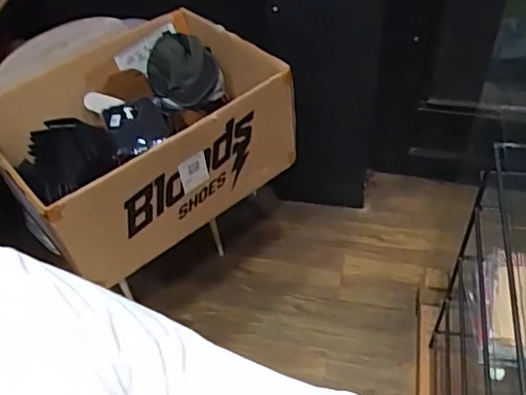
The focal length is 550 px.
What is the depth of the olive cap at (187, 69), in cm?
156.5
